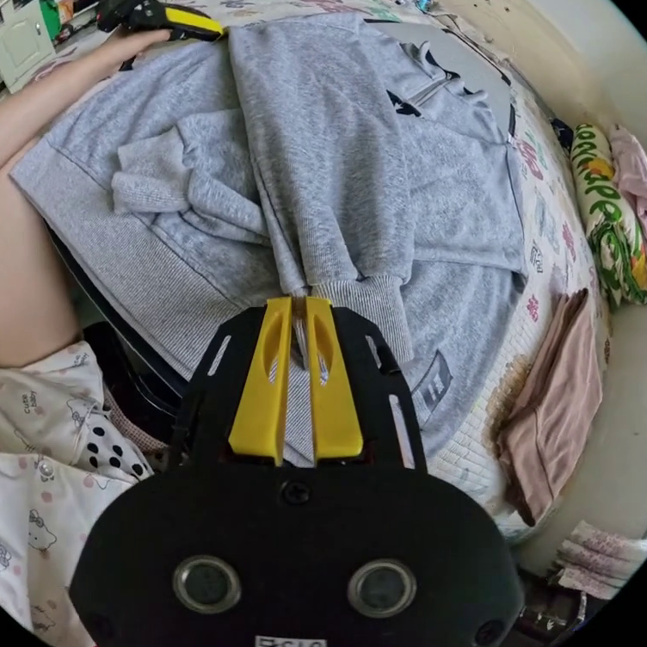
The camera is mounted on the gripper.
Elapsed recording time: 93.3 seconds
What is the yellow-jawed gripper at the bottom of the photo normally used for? It is used for grasping and moving objects.
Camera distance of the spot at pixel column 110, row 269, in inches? 7.7 in.
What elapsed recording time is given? 93.3 seconds
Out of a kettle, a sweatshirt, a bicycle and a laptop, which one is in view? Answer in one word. Sweatshirt
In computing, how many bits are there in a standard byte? Eight bits
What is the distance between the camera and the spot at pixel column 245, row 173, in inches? 9.0 in.
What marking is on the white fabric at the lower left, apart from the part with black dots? It is printed with small cartoon characters.
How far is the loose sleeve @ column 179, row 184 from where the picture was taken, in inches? 7.8 in.
